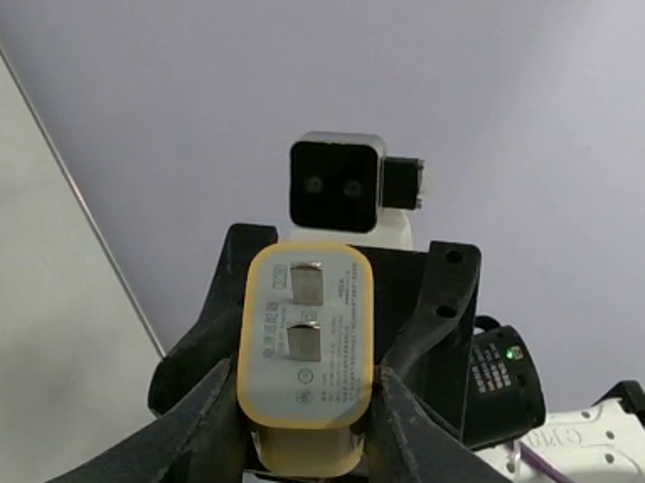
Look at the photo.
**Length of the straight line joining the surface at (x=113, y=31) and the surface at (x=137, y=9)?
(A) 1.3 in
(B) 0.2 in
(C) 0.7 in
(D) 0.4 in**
(A) 1.3 in

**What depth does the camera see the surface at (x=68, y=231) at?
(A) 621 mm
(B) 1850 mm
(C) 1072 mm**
(A) 621 mm

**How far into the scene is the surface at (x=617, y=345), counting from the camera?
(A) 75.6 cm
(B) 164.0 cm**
(A) 75.6 cm

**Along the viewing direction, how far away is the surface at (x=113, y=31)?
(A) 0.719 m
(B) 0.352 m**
(A) 0.719 m

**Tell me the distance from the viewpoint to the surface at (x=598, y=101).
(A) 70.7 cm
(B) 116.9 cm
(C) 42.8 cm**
(A) 70.7 cm

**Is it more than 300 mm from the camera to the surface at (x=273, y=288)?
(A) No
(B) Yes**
(A) No

